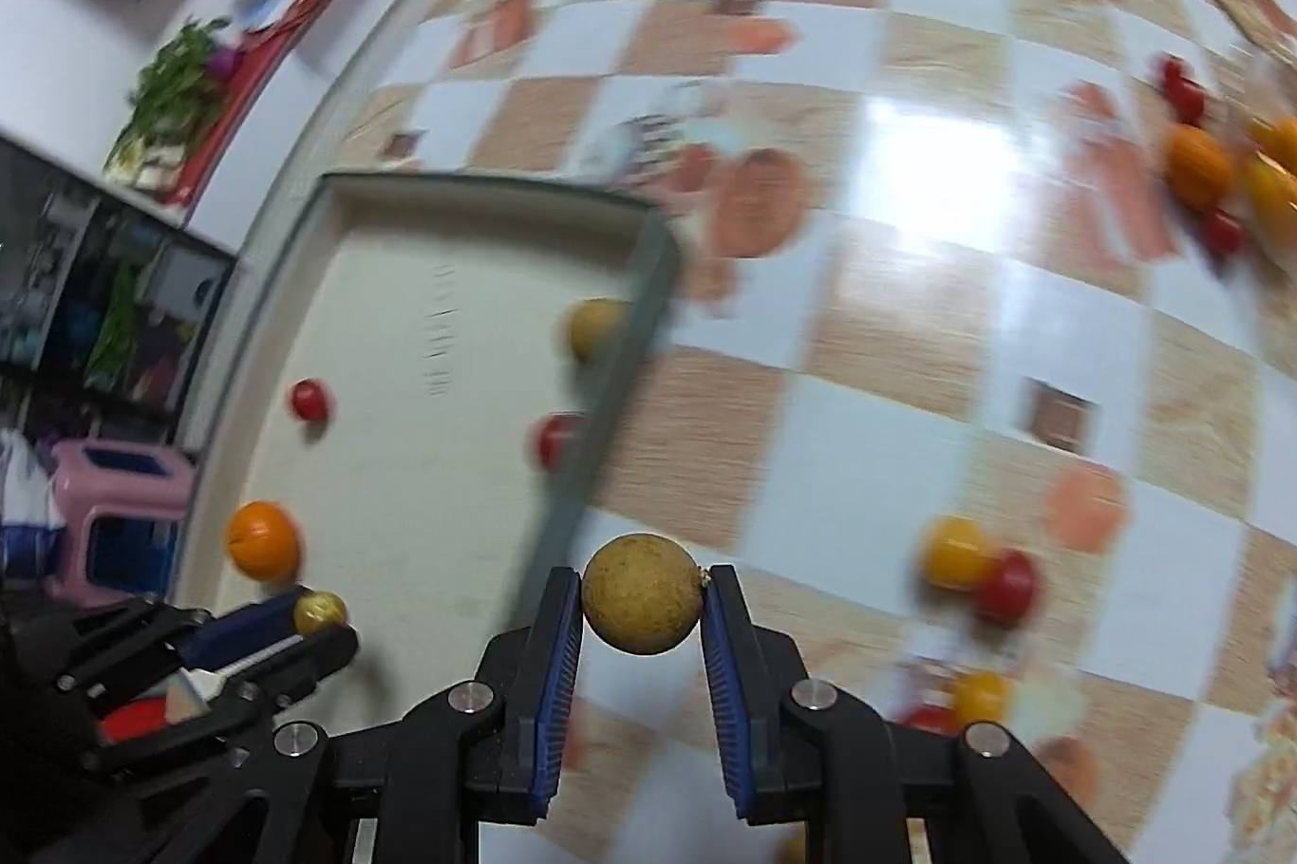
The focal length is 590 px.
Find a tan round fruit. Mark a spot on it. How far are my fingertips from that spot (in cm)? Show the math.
Where the fingertips would meet: pixel (642, 600), depth: about 12.9 cm
Tan round fruit: pixel (644, 590), depth: about 10.8 cm
Ahead = object depth - fingertip depth = 10.8 - 12.9 = -2.1 cm
Right of the fingertips: about 0.0 cm
Down from the fingertips: about -0.8 cm
Distance = sqrt(ahead^2 + right^2 + down^2) = sqrt((-2.1)^2 + 0.0^2 + (-0.8)^2) = 2.2 cm
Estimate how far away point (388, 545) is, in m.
0.230
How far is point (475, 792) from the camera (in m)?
0.061
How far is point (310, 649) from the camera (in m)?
0.169
